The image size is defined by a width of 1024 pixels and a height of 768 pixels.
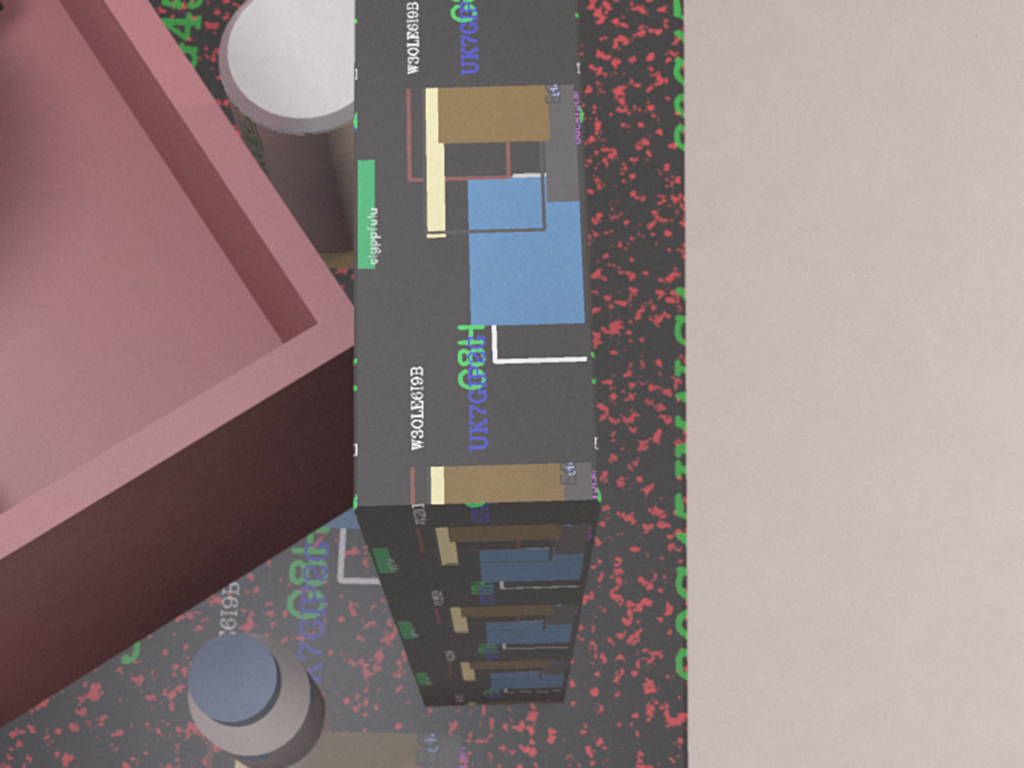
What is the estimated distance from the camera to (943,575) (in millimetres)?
1461

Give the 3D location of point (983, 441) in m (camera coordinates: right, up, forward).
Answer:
(0.415, -0.051, 1.499)

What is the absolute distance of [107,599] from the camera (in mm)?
621

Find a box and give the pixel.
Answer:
(474,340)

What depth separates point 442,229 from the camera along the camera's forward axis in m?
0.404

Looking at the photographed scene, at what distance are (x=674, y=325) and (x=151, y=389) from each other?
0.225 meters

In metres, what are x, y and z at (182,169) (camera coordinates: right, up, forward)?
(-0.134, 0.087, 0.691)

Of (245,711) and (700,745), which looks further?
(700,745)

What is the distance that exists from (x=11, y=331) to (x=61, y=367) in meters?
0.028

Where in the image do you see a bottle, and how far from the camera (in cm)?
[257,701], 57.3 cm

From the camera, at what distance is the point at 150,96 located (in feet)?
2.091

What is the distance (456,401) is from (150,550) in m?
0.249

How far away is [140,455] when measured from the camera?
21.18 inches

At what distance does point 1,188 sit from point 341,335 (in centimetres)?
27.2

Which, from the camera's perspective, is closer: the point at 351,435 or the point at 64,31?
the point at 351,435

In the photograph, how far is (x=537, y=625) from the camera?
0.521 m

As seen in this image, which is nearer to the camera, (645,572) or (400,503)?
(400,503)

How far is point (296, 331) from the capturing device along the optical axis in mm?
639

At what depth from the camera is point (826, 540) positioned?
1.471 metres
